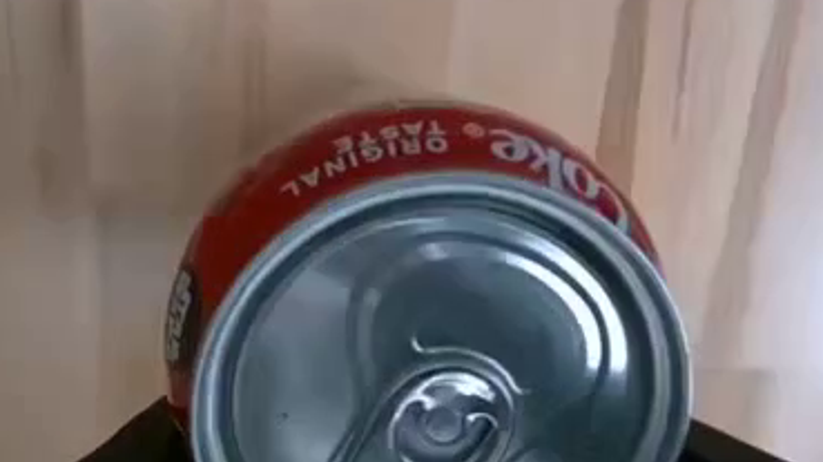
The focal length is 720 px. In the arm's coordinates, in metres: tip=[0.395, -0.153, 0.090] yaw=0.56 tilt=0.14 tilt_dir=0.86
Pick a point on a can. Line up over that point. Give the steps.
Can: pixel (431, 385)
Where the gripper would land: (429, 419)
Gap right in the image ≈ -0.005 m
Gap up in the image ≈ 0.018 m
Image right, in the arm's axes = (cos(yaw), sin(yaw)) = (cos(0.56), sin(0.56)) = (0.847, 0.531)
Image up, in the arm's axes = (-sin(yaw), cos(yaw)) = (-0.531, 0.847)
Move = gap right × image right + gap up × image up = -0.005 × (0.847, 0.531) + 0.018 × (-0.531, 0.847) = (-0.014, 0.013) m
Goal = tip + move = (0.395, -0.153) + (-0.014, 0.013) = (0.381, -0.140) m
Length of the move = √((-0.014)² + 0.013²) = 0.019 m
Lined up already (within 0.02 m)? 0.019 < 0.02, so yes
